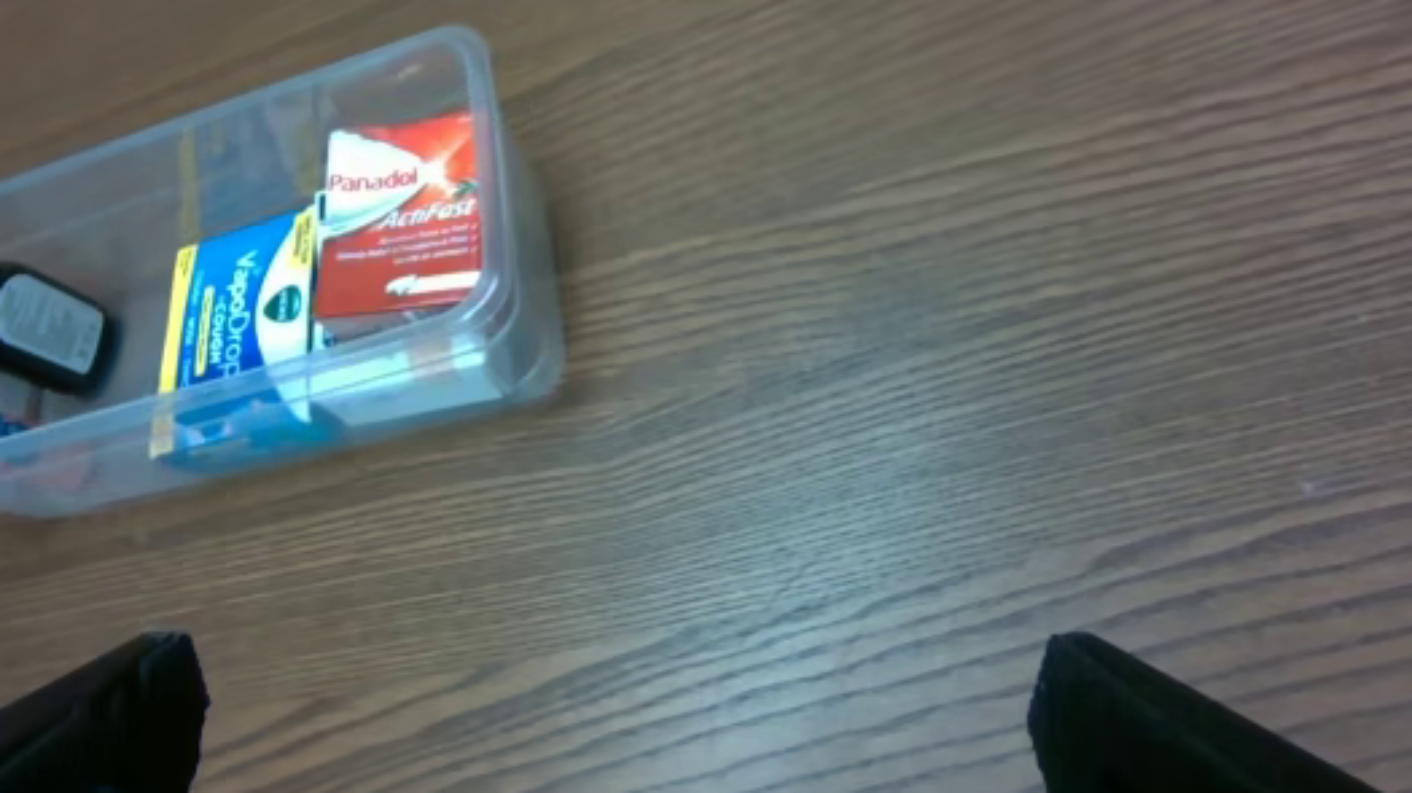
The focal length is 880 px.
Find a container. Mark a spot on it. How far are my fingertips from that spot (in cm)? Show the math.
Where the fingertips would meet: pixel (603, 682), depth: about 9.5 cm
Container: pixel (95, 216), depth: about 41.1 cm
Forward = object depth - fingertip depth = 41.1 - 9.5 = 31.6 cm
Right of the fingertips: about -24.2 cm
Down from the fingertips: about -10.4 cm
Distance = sqrt(forward^2 + right^2 + down^2) = sqrt(31.6^2 + (-24.2)^2 + (-10.4)^2) = 41.1 cm
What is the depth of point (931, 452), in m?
0.323
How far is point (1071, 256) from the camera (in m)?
0.333
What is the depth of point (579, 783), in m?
0.319
